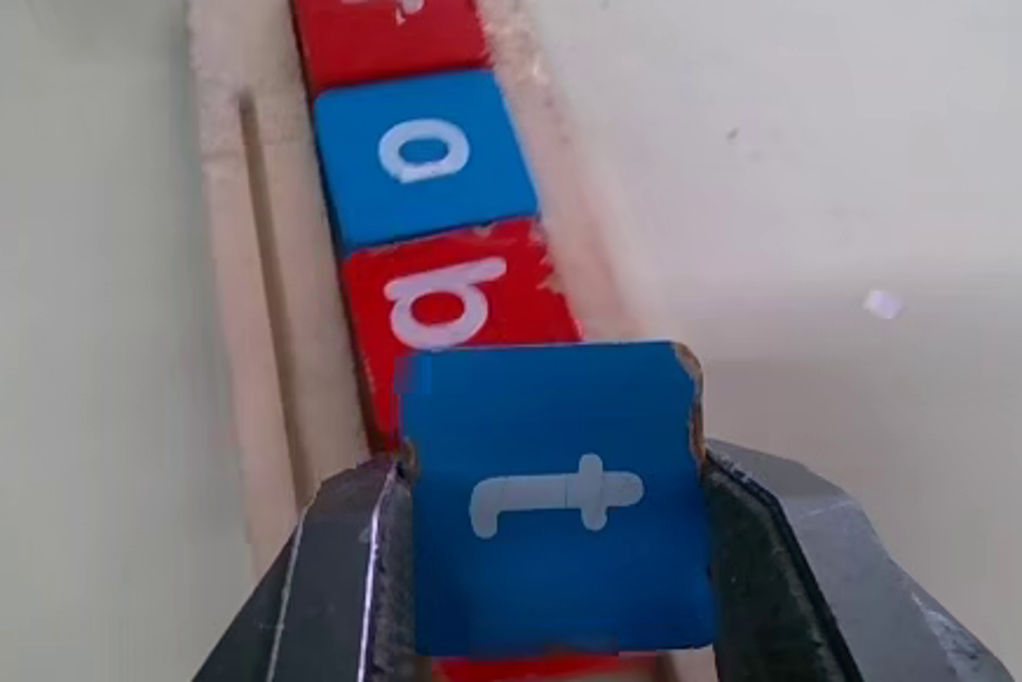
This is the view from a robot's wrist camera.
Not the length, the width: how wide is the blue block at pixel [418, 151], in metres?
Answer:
0.032 m
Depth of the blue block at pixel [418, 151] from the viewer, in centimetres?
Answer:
15.1 cm
